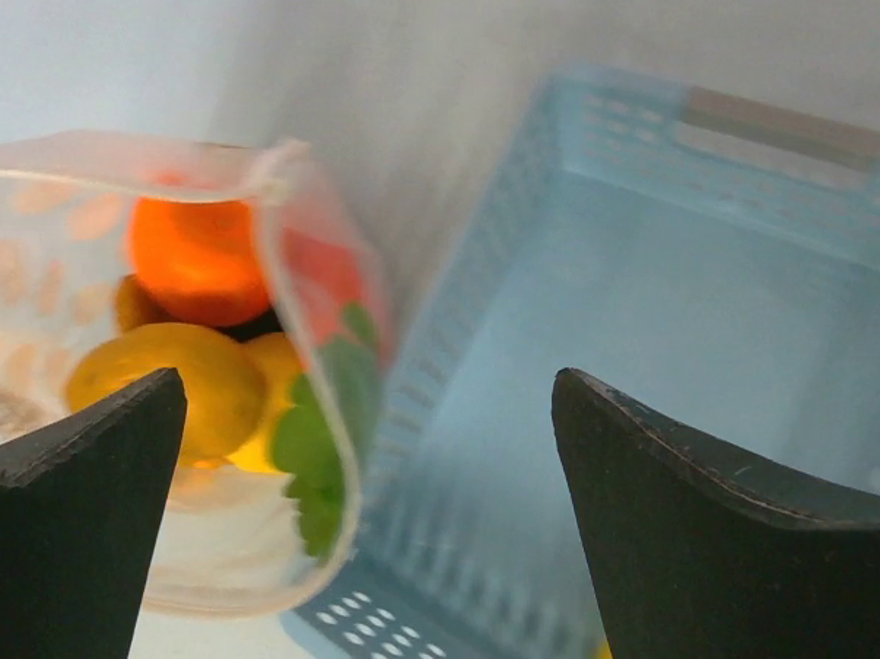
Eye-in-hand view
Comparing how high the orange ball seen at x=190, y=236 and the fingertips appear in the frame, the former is higher.
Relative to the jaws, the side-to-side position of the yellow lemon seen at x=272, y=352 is 4 cm to the left.
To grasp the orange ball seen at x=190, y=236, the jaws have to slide left.
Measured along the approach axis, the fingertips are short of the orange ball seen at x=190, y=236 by 12 cm.
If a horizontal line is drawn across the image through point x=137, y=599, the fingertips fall above it.
